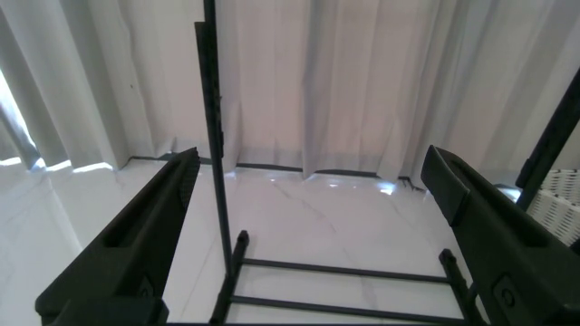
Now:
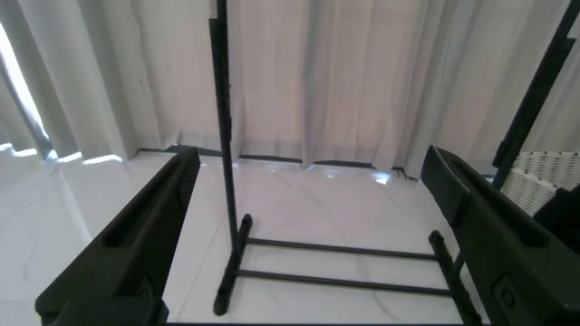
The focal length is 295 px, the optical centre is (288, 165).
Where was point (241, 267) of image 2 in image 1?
[236, 293]
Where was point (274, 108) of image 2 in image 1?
[273, 114]
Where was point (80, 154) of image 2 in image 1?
[69, 162]
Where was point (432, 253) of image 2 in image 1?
[444, 275]
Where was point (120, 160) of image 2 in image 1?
[111, 169]
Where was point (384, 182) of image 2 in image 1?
[390, 193]
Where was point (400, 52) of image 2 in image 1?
[407, 55]
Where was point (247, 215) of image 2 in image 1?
[244, 232]
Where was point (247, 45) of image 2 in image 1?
[244, 48]
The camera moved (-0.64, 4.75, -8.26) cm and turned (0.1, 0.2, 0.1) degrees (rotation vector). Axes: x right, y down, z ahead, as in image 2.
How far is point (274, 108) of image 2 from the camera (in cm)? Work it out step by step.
In image 1: (273, 114)
Lens distortion: small
Without the rotation = (273, 114) rotated by (-0.1, -0.2, -0.1) degrees = (272, 115)
Shift in y = 115 - 108 = 7 px, too small to triangulate
Depth by eye ~ 147.1 cm
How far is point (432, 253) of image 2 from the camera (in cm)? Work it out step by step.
In image 1: (444, 275)
Lens distortion: small
Without the rotation = (444, 275) rotated by (-0.1, -0.2, -0.1) degrees = (443, 275)
Shift in y = 275 - 253 = 22 px
Pixels from centre = 275 - 165 = 110 px
Depth = (focal length * move down - pixels from centre * move ahead) / shift = (295 * 4.75 - 110 * (-8.26)) / 22 = (1401.25 - (-908.6)) / 22 = 2309.85 / 22 = 105.0 cm
